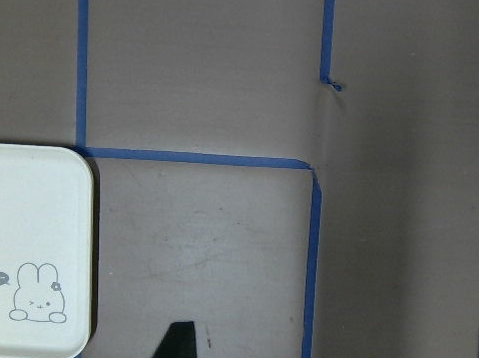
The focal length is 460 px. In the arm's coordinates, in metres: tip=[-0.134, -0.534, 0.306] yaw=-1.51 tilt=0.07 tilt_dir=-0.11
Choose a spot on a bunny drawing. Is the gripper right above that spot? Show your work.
Bunny drawing: at (39, 302)
Spot straight below the gripper: (317, 205)
Offset right in the image ≈ -0.292 m
Offset up in the image ≈ -0.094 m
Image right, in the arm's axes = (cos(yaw), sin(yaw)) = (cos(-1.51), sin(-1.51)) = (0.061, -0.998)
Image up, in the arm's axes = (-sin(yaw), cos(yaw)) = (0.998, 0.061)
Move = offset right × image right + offset up × image up = -0.292 × (0.061, -0.998) + (-0.094) × (0.998, 0.061) = (-0.112, 0.286) m
Goal = tip + move = (-0.134, -0.534) + (-0.112, 0.286) = (-0.246, -0.248) m
Length of the move = √((-0.112)² + 0.286²) = 0.307 m
Lined up (within 0.02 m)? 0.307 ≥ 0.02, so no
